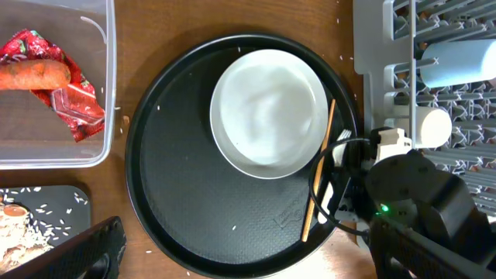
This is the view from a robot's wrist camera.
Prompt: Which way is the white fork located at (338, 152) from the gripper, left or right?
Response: right

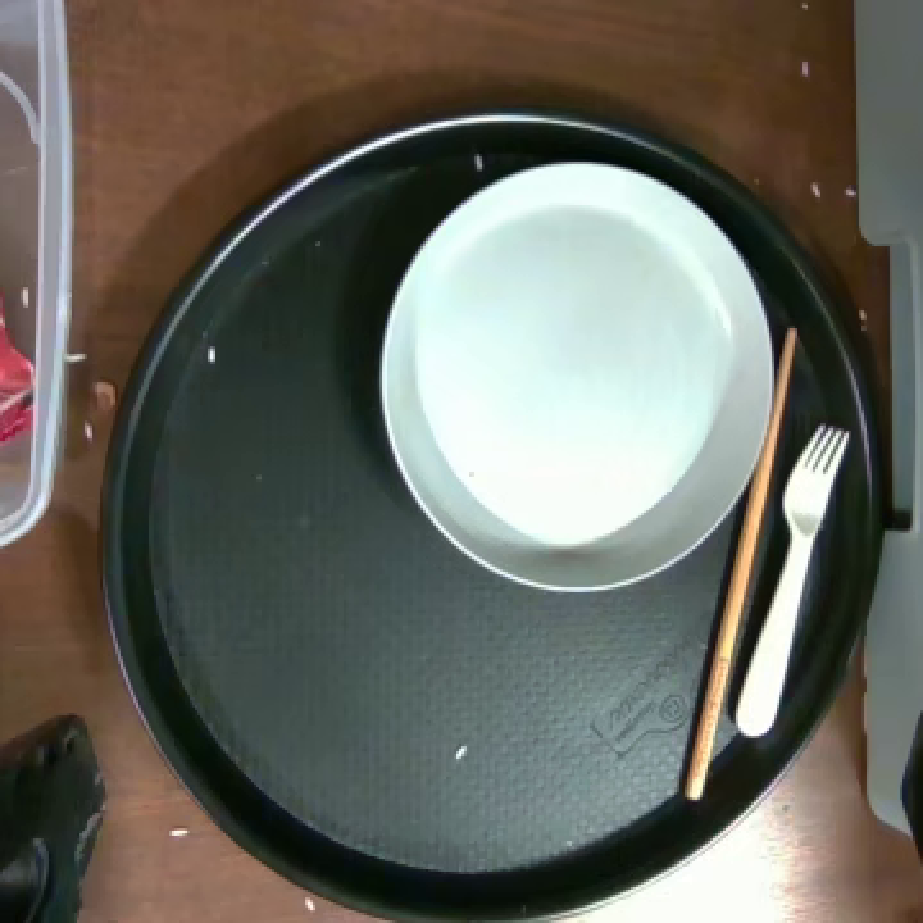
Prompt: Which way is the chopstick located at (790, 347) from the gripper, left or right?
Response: right

